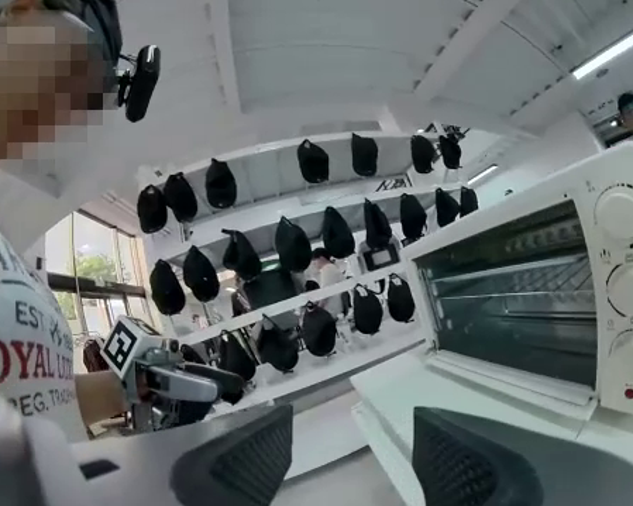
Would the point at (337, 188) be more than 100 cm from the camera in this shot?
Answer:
Yes
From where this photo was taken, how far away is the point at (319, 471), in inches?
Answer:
33 in
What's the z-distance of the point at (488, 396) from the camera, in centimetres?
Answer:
20 cm
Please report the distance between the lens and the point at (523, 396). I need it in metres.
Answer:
0.15 m
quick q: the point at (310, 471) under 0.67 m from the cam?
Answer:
No
